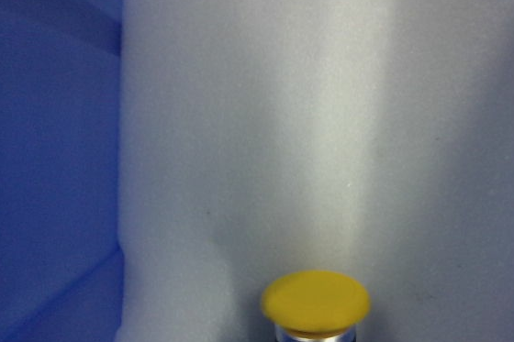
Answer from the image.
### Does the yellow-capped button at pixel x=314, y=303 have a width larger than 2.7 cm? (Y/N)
Y

